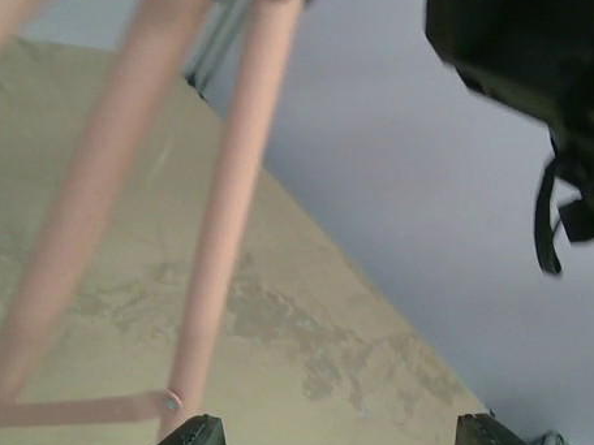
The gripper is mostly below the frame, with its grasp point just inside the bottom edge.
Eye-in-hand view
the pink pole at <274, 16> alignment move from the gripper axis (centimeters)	1.7 left, 7.3 up
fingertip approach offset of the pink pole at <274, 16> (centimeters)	7.8
